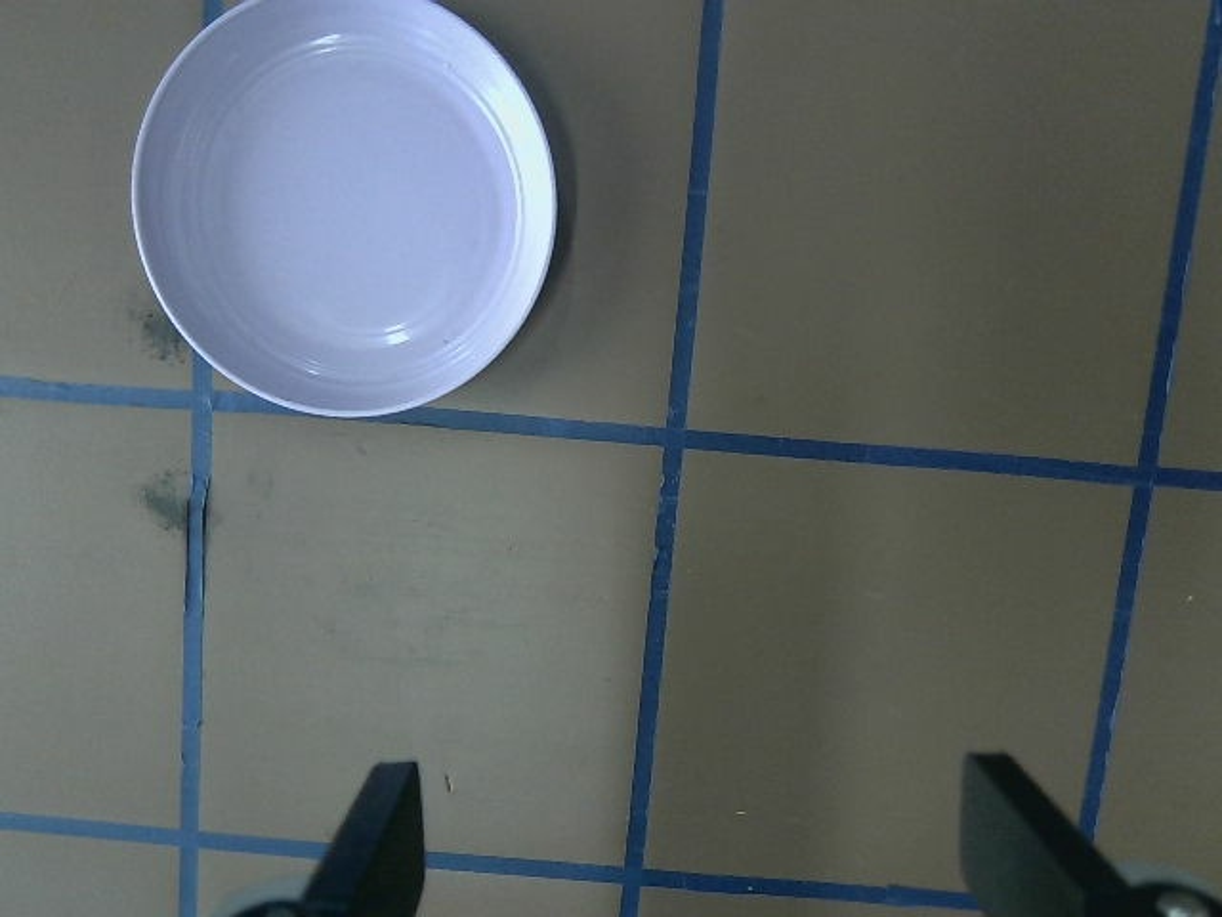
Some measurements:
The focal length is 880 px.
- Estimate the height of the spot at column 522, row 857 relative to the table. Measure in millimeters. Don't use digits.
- zero millimetres
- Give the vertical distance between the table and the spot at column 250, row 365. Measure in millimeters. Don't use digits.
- nineteen millimetres
